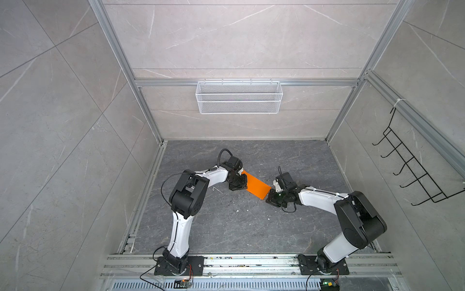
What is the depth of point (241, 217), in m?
0.887
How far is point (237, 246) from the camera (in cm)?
80.2
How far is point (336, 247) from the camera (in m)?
0.588
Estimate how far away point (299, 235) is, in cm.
83.5
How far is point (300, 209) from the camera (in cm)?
92.0
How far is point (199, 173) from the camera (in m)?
0.611
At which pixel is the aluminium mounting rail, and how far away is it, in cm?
(125, 265), 76.3 cm
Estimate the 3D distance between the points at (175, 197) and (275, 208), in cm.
55.5
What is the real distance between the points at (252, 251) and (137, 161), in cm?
77.3
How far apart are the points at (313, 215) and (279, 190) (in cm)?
23.2
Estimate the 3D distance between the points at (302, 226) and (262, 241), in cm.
21.5
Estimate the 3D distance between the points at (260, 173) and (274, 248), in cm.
40.5
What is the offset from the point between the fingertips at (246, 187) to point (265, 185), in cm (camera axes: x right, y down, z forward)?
11.2, -1.0, 2.0
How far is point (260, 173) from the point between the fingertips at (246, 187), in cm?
13.2
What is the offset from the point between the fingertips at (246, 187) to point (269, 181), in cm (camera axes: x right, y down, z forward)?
13.3, -2.8, 2.7
